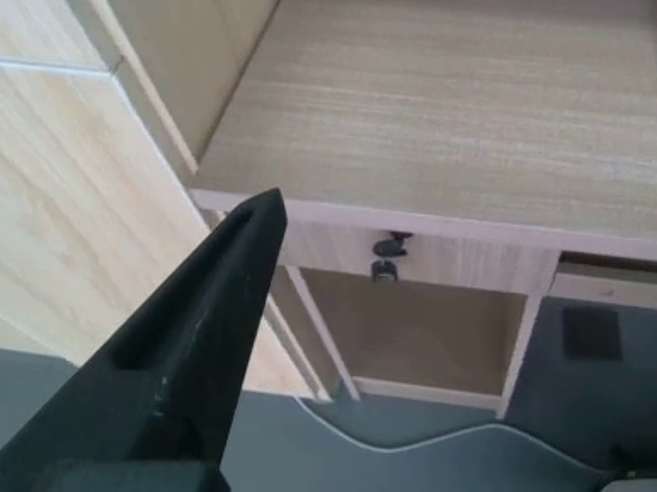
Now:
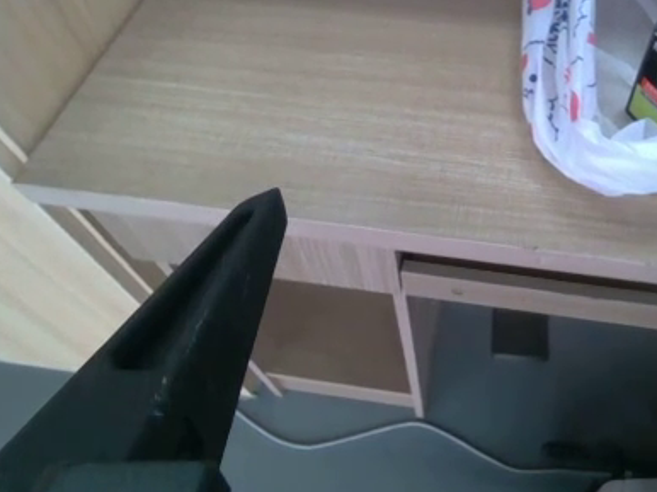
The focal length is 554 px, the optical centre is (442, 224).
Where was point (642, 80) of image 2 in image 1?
out of view
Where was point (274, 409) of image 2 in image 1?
[354, 412]
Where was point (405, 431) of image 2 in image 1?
[485, 433]
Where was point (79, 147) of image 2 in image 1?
[247, 152]
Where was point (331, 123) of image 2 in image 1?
[494, 126]
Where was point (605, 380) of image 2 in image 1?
out of view
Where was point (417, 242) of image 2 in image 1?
[600, 244]
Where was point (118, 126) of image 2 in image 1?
[282, 131]
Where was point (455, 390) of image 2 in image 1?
[532, 391]
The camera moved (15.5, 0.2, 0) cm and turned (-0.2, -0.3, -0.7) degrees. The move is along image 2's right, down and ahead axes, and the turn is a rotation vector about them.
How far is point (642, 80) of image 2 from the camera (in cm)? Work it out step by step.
In image 1: out of view, so can't triangulate
Estimated depth ≈ 47.7 cm
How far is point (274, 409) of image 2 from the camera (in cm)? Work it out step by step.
In image 1: (354, 412)
Lens distortion: small
Corrected for the turn = (354, 412) rotated by (0.2, 0.3, 0.7) degrees = (355, 409)
Disparity in x = 355 - 274 = 81 px
Pixels from centre = 355 - 442 = -87 px
Depth = (focal length × move right - pixels from centre × move ahead) / disparity = (554 × 15.5 - (-87) × 0) / 81 = (8587 - 0) / 81 = 8587 / 81 = 106.0 cm
